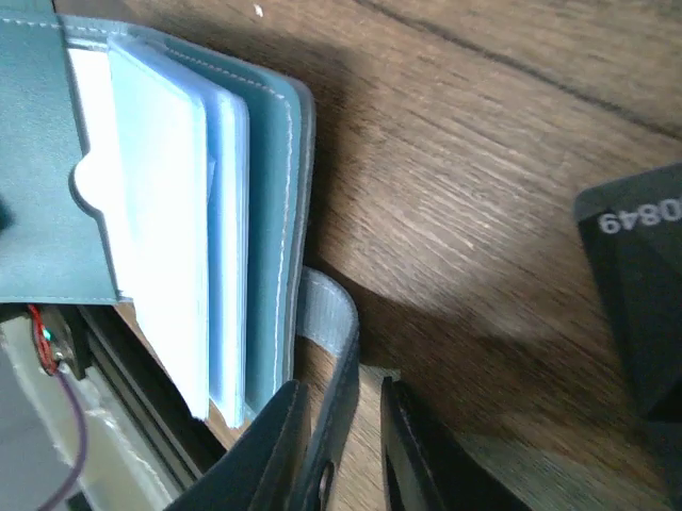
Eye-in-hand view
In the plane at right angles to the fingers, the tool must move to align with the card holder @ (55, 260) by 10.6 centimeters to the left and 0.6 centimeters up.
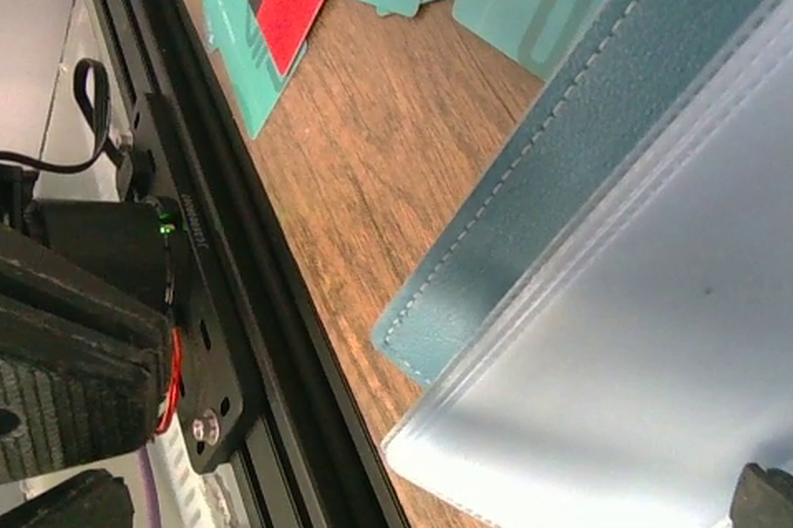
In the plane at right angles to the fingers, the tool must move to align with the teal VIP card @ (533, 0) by 2.4 centimeters to the right and 6.5 centimeters up.
